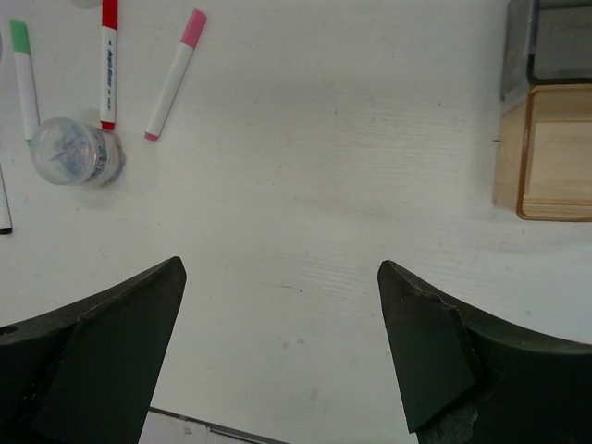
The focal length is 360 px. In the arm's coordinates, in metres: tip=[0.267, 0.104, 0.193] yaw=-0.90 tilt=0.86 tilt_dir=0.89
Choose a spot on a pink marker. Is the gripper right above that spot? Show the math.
Pink marker: pixel (198, 18)
Going straight down, the gripper lands at: (337, 236)
Gap right in the picture: about -0.124 m
Gap up in the picture: about 0.190 m
Picture right, in the arm's axes = (cos(yaw), sin(yaw)) = (cos(-0.90), sin(-0.90)) = (0.622, -0.783)
Picture up, in the arm's axes = (-sin(yaw), cos(yaw)) = (0.783, 0.622)
Move = gap right * picture right + gap up * picture up = -0.124 * (0.622, -0.783) + 0.190 * (0.783, 0.622) = (0.072, 0.215) m
Goal = tip + move = (0.267, 0.104) + (0.072, 0.215) = (0.339, 0.319) m
Length of the move = sqrt(0.072^2 + 0.215^2) = 0.227 m
Lined up (within 0.02 m)? 0.227 >= 0.02, so no
